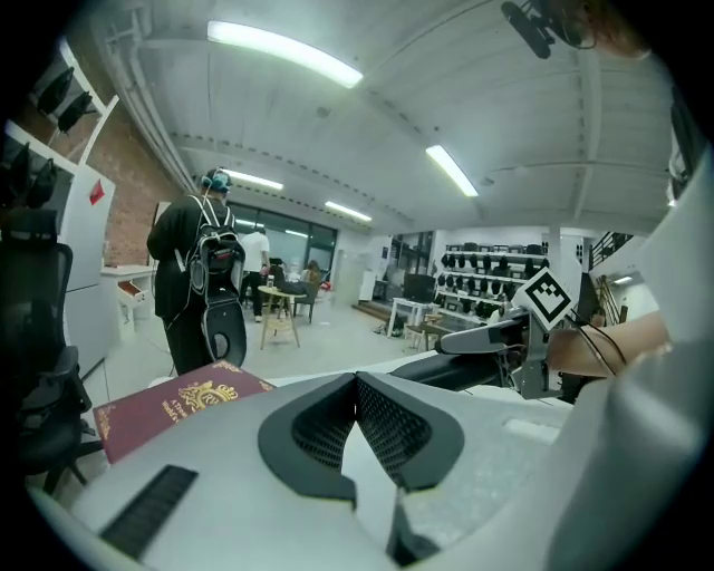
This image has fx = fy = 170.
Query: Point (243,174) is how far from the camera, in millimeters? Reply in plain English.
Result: Looking through the camera, point (243,174) is about 2421 millimeters away.
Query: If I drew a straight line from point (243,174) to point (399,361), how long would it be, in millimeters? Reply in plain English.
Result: distance from point (243,174) to point (399,361) is roughly 3718 millimeters
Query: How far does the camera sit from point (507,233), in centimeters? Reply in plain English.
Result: From the lens, point (507,233) is about 325.8 centimeters away.
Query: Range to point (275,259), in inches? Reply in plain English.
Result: Seen from the camera, point (275,259) lies at a depth of 128.3 inches.
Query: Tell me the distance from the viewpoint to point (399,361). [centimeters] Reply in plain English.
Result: Point (399,361) lies at roughly 49.3 centimeters from the camera.
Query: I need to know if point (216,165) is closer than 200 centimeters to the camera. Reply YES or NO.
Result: NO.
